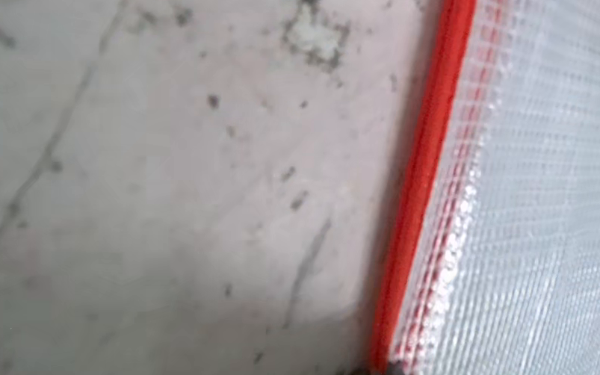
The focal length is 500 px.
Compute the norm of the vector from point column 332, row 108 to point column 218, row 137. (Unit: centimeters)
1.8 cm
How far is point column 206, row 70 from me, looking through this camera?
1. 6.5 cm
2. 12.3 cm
1
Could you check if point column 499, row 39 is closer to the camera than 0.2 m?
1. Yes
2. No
1
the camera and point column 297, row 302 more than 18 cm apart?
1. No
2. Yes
1
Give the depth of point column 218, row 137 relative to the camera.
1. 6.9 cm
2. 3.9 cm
1
